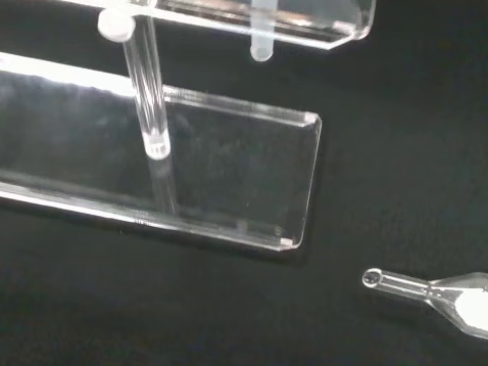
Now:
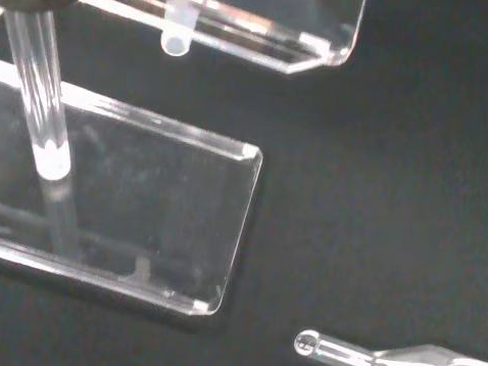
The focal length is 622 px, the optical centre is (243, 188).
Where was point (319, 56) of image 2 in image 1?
[348, 35]
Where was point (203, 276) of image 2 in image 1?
[285, 220]
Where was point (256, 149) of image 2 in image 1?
[316, 116]
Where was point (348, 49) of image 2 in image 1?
[368, 27]
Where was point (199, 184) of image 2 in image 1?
[272, 150]
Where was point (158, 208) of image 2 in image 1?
[242, 172]
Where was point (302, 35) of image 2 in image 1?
[336, 22]
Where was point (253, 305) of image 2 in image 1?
[327, 241]
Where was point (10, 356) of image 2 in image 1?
[145, 293]
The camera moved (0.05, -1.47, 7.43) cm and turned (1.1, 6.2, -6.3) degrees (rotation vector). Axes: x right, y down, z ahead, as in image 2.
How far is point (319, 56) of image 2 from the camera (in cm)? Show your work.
Match in image 1: (348, 35)
Lens distortion: small
With the camera's turn undone = (348, 35) rotated by (-1.1, -6.2, 6.3) degrees = (295, 58)
Shift in x = 295 - 319 = -24 px
Pixels from centre = 295 - 243 = 52 px
Depth = (focal length × move right - pixels from centre × move ahead) / shift = (622 × 0.05 - 52 × 7.43) / (-24) = (31.1 - 386.36) / (-24) = -355.26 / (-24) = 14.8 cm
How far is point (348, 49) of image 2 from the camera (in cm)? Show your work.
Match in image 1: (368, 27)
Lens distortion: small
With the camera's turn undone = (368, 27) rotated by (-1.1, -6.2, 6.3) degrees = (315, 53)
Shift in x = 315 - 348 = -33 px
Pixels from centre = 315 - 243 = 72 px
Depth = (focal length × move right - pixels from centre × move ahead) / shift = (622 × 0.05 - 72 × 7.43) / (-33) = (31.1 - 534.96) / (-33) = -503.86 / (-33) = 15.3 cm
